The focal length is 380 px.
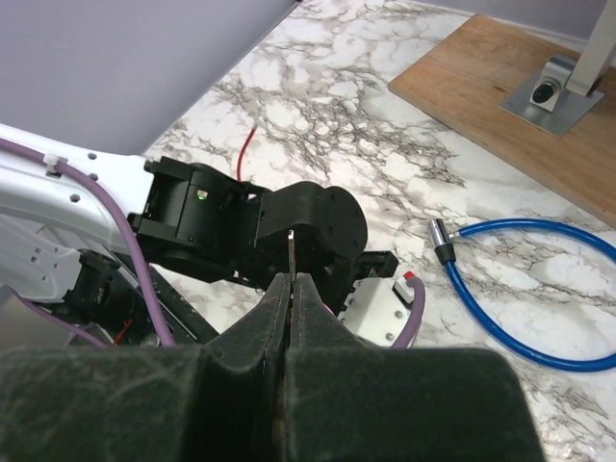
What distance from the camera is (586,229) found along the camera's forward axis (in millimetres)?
467

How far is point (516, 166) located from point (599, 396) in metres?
0.30

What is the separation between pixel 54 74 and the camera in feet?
2.01

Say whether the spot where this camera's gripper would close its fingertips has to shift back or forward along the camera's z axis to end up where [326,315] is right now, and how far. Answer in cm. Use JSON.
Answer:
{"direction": "back", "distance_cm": 4.9}

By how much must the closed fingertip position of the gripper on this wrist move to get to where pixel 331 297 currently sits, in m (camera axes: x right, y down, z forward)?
(0.024, 0.035, 0.173)

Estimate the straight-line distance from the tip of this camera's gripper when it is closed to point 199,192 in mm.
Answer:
159

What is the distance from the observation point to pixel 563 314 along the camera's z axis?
1.412 ft

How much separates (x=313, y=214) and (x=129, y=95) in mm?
633

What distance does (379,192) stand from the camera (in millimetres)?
568

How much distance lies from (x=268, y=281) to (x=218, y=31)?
68.2 centimetres

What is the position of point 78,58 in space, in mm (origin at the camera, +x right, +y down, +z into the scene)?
(-390, -294, 627)

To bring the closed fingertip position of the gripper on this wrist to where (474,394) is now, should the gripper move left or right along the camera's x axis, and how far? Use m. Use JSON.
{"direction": "right", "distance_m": 0.020}

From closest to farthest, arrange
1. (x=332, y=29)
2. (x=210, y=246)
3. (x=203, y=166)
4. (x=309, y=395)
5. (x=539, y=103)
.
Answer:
(x=309, y=395) → (x=210, y=246) → (x=203, y=166) → (x=539, y=103) → (x=332, y=29)

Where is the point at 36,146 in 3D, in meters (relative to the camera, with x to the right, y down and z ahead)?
(-0.180, -0.057, 0.245)

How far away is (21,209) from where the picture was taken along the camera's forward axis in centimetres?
24.5

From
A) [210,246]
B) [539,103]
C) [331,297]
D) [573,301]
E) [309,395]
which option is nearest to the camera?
[309,395]

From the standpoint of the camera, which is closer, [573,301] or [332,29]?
[573,301]

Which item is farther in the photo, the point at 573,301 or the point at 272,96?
the point at 272,96

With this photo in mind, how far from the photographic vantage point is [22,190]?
0.23m

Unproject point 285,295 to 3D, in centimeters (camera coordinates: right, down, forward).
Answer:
(-0.8, 2.0, 11.9)

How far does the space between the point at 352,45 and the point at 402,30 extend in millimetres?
99

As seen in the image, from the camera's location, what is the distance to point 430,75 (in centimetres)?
63.3

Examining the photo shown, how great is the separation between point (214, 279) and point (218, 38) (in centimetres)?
68.3

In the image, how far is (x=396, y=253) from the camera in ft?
1.69

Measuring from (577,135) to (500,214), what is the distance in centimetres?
15.8

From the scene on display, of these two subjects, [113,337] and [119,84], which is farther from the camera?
[119,84]

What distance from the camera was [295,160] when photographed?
2.095ft
